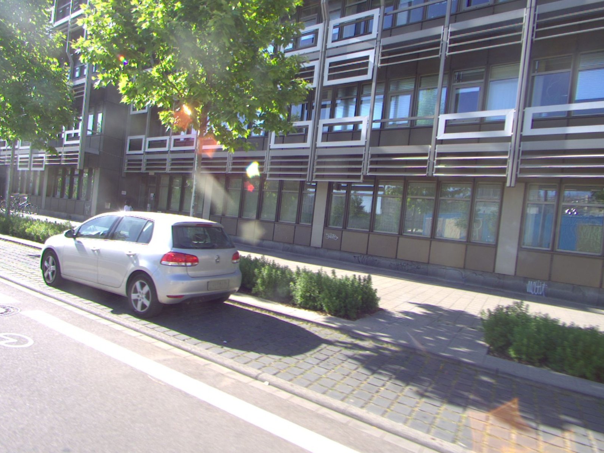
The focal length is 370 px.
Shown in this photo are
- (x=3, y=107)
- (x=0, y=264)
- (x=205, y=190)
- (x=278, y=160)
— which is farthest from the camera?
(x=205, y=190)

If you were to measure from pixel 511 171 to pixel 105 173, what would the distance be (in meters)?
22.2

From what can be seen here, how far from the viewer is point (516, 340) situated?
5.28 meters

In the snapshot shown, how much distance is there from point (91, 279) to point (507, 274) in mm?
12198

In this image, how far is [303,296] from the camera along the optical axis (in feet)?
22.6

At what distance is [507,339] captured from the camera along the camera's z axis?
215 inches

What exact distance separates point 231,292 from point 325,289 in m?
1.74

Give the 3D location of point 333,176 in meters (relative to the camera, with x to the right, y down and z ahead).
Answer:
(1.40, -2.09, 16.47)

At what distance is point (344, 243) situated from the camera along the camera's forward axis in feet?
52.5

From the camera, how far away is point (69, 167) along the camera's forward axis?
2532 cm

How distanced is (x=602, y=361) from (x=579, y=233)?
13991 mm

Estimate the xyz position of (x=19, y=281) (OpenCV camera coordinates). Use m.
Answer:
(-5.43, 1.02, 7.03)

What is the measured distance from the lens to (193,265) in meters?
5.46

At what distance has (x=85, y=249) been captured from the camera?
606 cm

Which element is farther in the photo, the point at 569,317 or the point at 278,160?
the point at 278,160

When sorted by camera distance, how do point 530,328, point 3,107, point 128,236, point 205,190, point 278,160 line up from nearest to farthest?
point 530,328 → point 128,236 → point 3,107 → point 278,160 → point 205,190

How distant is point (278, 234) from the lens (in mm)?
17955

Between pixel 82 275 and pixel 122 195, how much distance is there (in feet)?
66.2

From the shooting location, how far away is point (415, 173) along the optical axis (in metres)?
14.4

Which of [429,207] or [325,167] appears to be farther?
[325,167]

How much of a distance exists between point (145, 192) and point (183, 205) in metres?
3.86

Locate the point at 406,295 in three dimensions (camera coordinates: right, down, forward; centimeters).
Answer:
(269, 171, 964)

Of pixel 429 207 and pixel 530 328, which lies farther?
pixel 429 207
